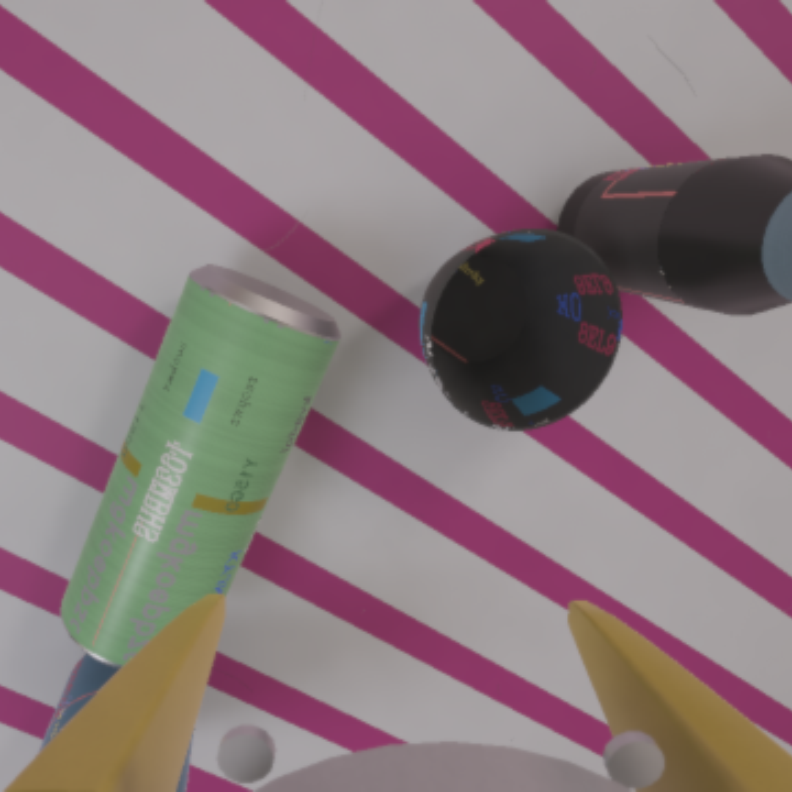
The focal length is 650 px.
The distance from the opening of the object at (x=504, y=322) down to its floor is 4.9 cm.
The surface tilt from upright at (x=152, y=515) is 70°.
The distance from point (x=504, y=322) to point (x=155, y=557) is 15.2 cm.
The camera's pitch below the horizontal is 70°.
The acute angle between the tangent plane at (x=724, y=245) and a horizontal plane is 69°.
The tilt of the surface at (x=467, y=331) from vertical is 90°.
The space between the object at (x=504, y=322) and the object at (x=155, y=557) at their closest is 2.6 cm.
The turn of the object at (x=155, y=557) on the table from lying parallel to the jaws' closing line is 67°.
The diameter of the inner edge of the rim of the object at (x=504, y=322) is 6.1 cm.
